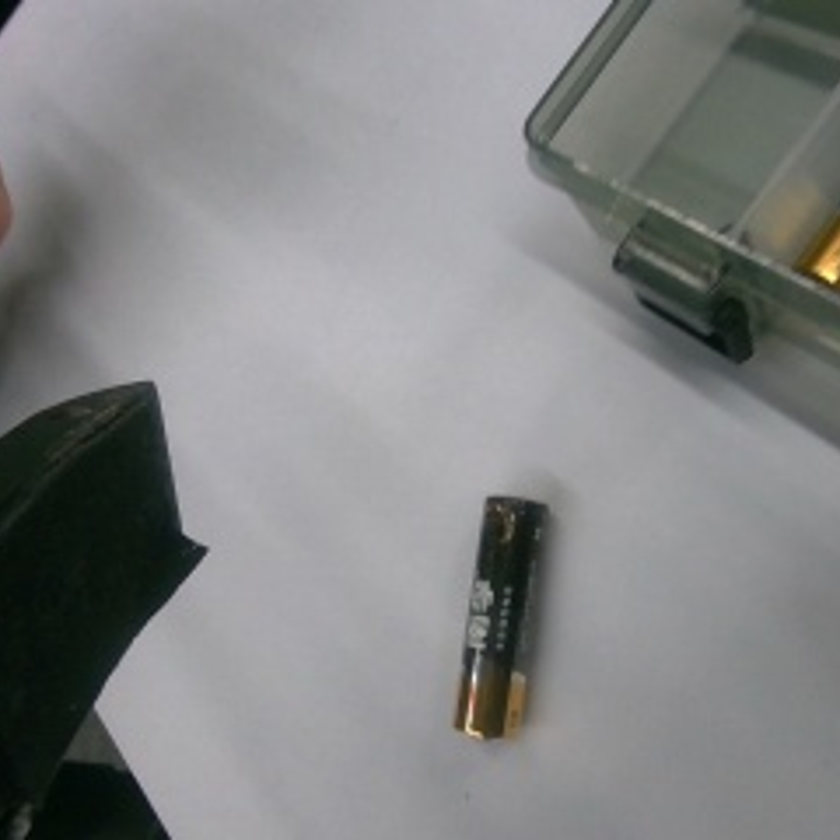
Operator: What's the physical length of the loose black-and-gold battery, in inches?
Robot: 1.9in or so.
Operator: I need the width of the loose black-and-gold battery. (Unit: inches)
Robot: Roughly 0.5in.
Operator: How far back from the lens is the loose black-and-gold battery, in inches?
Robot: 6.2in or so.
